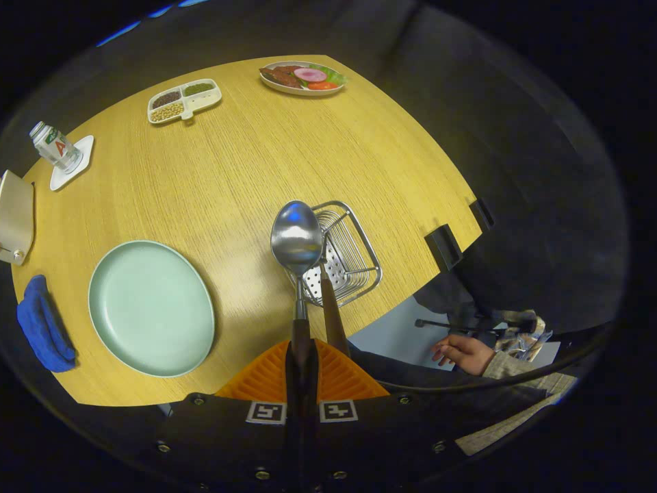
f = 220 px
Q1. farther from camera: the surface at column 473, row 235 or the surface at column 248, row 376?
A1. the surface at column 473, row 235

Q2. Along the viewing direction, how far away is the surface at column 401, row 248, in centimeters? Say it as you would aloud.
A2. thirty-five centimetres

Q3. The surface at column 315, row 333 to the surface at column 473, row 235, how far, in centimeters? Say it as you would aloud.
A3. forty-one centimetres

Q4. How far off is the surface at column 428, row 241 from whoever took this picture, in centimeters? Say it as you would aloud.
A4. thirty-six centimetres

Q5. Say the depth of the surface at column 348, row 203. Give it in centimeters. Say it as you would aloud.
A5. thirty-four centimetres

